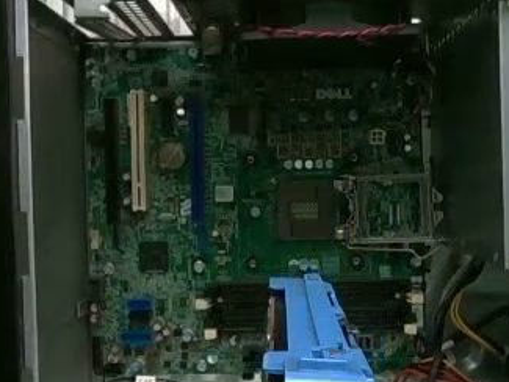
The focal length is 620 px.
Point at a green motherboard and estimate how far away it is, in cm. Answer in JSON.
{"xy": [243, 169], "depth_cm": 44.8}
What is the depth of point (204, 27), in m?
0.409
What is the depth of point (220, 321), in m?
0.443
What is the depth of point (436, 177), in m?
0.437
